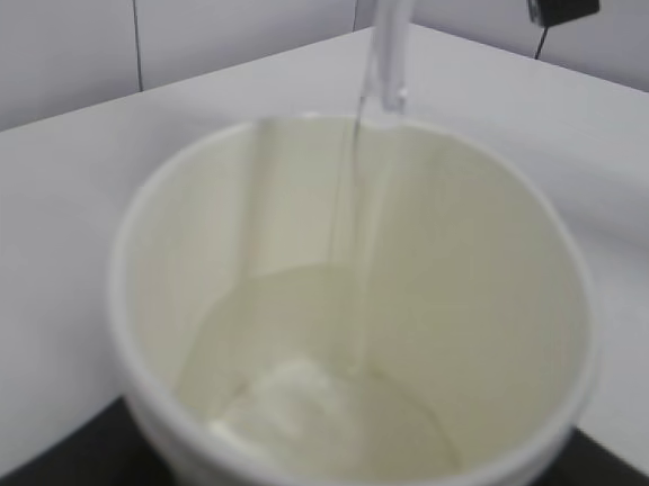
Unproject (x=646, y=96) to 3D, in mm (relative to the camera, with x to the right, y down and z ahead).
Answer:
(325, -149, 560)

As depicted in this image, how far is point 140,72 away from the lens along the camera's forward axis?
1.378 feet

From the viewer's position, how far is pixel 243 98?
0.43 m

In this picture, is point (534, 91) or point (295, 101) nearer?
point (295, 101)

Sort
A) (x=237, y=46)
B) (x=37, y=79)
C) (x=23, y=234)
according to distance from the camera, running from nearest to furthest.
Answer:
1. (x=23, y=234)
2. (x=37, y=79)
3. (x=237, y=46)

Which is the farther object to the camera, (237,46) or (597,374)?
(237,46)

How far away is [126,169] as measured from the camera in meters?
0.32

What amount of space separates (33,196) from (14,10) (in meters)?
0.12

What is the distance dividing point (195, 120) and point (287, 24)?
21.2 cm

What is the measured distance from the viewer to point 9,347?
209 mm

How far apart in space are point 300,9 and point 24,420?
1.545 ft

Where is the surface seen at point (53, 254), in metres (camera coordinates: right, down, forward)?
(-0.123, 0.005, 0.254)

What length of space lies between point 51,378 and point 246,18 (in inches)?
15.06

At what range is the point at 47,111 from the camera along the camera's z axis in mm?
374

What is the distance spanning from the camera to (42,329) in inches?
8.59

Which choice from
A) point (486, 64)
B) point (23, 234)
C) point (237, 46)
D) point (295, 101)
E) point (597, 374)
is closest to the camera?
point (597, 374)

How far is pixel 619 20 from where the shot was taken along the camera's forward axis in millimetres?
563

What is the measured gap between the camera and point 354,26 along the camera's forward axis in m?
0.68

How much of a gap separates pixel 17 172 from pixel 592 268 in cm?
31.4

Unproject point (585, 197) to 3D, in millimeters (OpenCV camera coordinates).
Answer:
(169, -30, 361)

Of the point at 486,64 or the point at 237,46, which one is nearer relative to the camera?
the point at 237,46

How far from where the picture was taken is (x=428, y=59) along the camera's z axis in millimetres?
576

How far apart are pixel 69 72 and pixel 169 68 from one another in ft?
0.28
